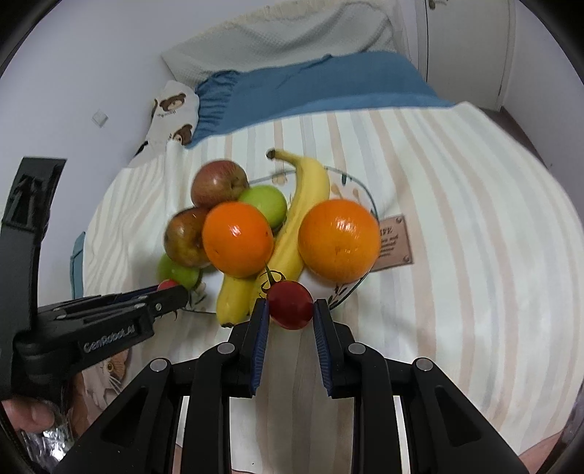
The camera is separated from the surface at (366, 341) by 15.8 centimetres.
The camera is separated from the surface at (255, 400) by 16.9 centimetres.
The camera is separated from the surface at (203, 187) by 21.3 centimetres.
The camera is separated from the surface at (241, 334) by 8.7 centimetres.
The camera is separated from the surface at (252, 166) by 28.7 centimetres.
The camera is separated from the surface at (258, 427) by 15.6 centimetres.
